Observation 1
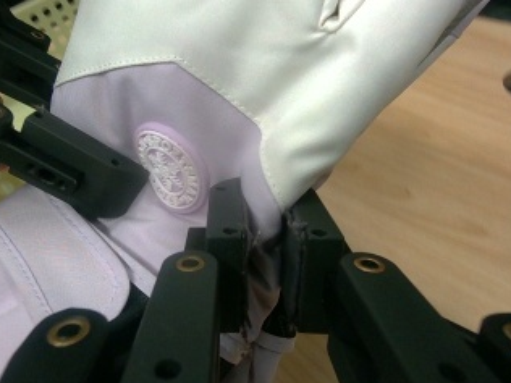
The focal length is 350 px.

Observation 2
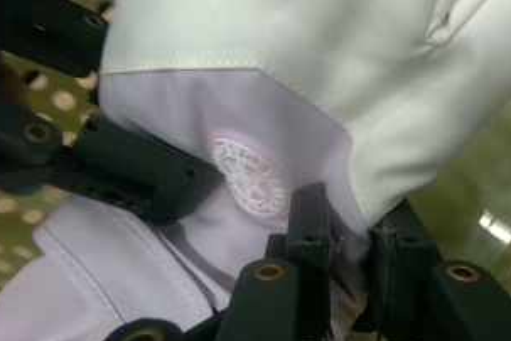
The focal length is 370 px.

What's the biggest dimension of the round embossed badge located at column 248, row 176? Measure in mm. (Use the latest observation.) 22 mm
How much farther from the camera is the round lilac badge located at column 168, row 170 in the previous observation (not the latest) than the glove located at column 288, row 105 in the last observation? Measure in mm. 23 mm
